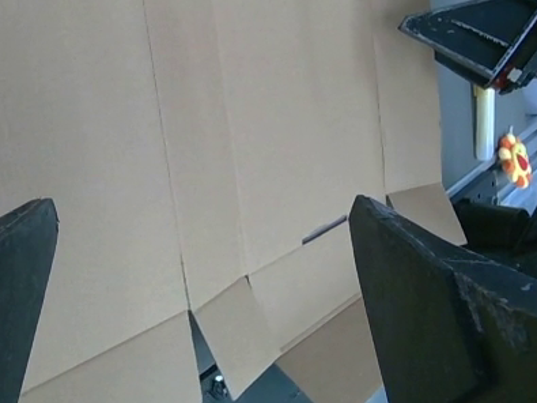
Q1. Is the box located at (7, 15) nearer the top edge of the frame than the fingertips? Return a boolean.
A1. True

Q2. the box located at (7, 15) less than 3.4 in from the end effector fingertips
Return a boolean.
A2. False

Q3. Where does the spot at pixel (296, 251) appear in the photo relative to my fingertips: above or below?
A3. Below

